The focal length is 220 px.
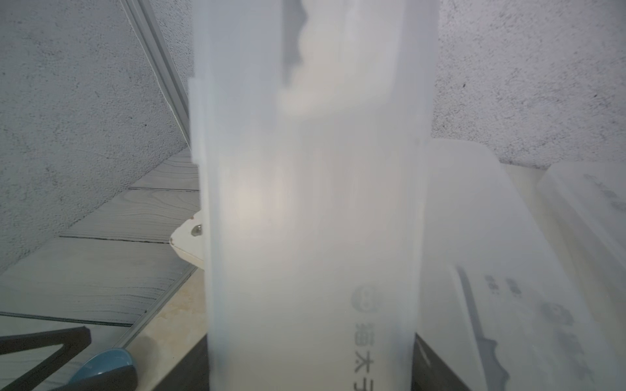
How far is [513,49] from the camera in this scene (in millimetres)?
340

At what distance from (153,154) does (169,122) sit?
90 millimetres

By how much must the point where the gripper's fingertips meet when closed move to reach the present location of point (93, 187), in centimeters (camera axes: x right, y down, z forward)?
(-45.8, -8.6, 36.8)

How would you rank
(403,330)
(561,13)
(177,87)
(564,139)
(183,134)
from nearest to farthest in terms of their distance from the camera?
(403,330), (561,13), (564,139), (177,87), (183,134)

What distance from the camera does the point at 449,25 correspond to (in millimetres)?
346

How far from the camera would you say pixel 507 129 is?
1.278ft

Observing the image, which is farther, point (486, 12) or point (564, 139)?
point (564, 139)

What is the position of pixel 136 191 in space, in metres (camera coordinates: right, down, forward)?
(-0.389, -0.029, 0.494)

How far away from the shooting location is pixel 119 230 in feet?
1.320

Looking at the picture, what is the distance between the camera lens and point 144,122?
1.724ft

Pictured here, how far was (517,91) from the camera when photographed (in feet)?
1.185

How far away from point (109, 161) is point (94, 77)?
153mm

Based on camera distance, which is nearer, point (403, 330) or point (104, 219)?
point (403, 330)

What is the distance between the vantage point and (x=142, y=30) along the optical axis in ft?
1.501

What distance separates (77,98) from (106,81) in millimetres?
62

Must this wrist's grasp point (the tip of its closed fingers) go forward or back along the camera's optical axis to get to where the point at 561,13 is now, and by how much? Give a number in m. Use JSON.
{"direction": "forward", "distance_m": 0.214}

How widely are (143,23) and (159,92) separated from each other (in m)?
0.129

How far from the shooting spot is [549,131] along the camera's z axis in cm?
37.2

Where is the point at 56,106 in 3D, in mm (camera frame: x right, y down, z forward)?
(-459, -168, 397)

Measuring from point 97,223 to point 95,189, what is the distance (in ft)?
0.290

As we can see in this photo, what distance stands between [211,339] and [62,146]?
0.568 metres

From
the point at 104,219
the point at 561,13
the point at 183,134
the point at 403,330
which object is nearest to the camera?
the point at 403,330

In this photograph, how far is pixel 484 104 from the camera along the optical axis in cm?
38.2

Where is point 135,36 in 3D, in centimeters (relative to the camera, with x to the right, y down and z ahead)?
(-37.9, -34.3, 47.7)

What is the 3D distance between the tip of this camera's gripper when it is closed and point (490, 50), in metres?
0.473

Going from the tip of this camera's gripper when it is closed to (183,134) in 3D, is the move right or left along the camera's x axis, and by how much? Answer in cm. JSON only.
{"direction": "left", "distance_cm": 33.6}

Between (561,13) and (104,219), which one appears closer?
(561,13)
